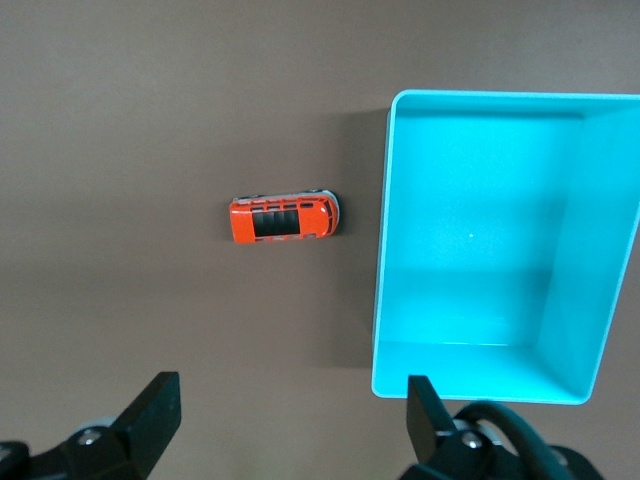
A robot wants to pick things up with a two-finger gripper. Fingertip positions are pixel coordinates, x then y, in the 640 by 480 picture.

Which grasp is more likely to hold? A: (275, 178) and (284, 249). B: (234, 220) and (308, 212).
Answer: A

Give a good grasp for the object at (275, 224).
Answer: [[283, 185], [289, 242]]

